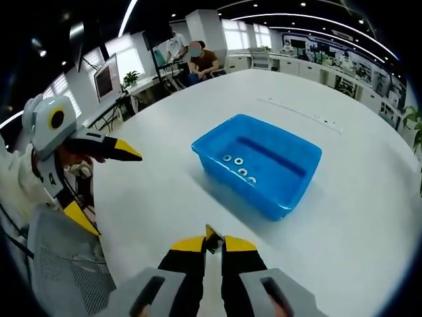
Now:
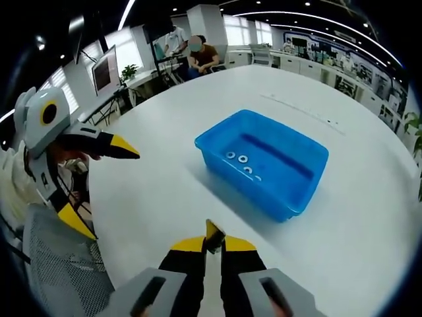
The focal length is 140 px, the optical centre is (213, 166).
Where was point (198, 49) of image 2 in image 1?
[197, 55]
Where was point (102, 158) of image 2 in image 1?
[107, 160]
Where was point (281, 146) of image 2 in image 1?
[275, 147]
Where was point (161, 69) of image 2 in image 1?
[162, 75]
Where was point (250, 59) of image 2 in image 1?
[250, 63]
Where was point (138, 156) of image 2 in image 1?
[141, 159]
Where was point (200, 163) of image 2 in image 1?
[197, 166]
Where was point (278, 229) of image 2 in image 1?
[272, 227]
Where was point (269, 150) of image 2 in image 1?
[264, 152]
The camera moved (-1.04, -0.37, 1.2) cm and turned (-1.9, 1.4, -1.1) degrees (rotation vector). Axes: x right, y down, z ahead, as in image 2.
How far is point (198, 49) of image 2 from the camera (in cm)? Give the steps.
Match in image 1: (197, 55)
Lens distortion: too large to triangulate
Estimated depth ~ 141.6 cm
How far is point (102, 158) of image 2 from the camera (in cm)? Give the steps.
Match in image 1: (107, 160)
Lens distortion: too large to triangulate
Estimated depth ~ 31.7 cm
